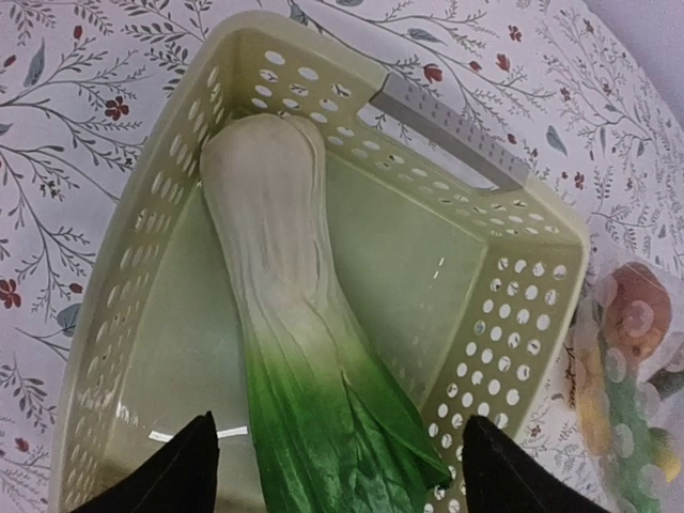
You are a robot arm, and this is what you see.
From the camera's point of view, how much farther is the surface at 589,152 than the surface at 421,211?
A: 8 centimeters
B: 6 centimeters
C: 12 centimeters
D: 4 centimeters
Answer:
B
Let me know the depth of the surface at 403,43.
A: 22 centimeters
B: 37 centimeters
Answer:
A
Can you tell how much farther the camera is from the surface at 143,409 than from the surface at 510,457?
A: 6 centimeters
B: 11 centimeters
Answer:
B
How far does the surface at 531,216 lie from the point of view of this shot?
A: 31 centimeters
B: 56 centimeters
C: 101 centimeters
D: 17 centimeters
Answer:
D
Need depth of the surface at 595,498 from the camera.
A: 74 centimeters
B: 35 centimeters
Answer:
B
